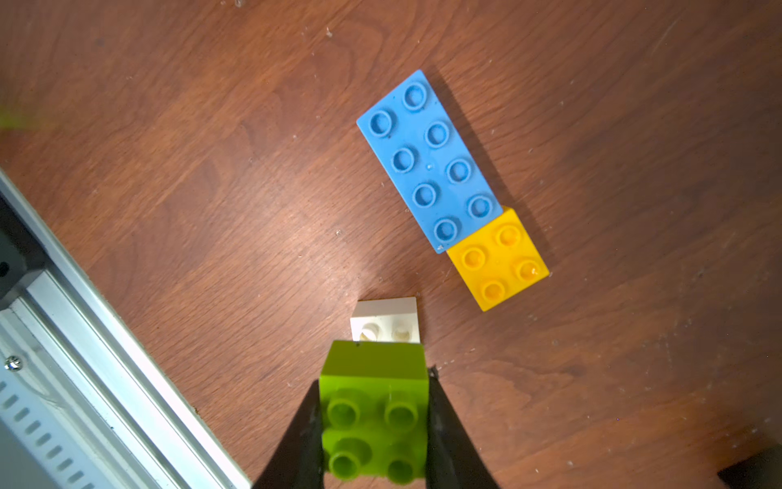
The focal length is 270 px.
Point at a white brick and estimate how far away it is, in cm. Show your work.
Position in the image: (385, 322)
Edge pixels: (351, 325), (417, 319)
Apparent size = sqrt((417 - 351)^2 + (325 - 319)^2) = 66 px
Actual size ≈ 3.1 cm
Depth = focal length * actual size / apparent size = 270 * 3.1 / 66 = 12.7 cm
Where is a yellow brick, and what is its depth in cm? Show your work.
Position in the image: (497, 259)
Edge pixels: (462, 278), (530, 239)
Apparent size = sqrt((530 - 462)^2 + (278 - 239)^2) = 78 px
Actual size ≈ 3.1 cm
Depth = focal length * actual size / apparent size = 270 * 3.1 / 78 = 10.7 cm
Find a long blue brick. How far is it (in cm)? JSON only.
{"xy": [426, 161], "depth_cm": 10.9}
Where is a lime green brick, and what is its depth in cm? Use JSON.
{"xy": [375, 406], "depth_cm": 7.9}
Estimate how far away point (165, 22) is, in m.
0.127
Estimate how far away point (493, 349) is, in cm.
14.3
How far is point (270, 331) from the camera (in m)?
0.154
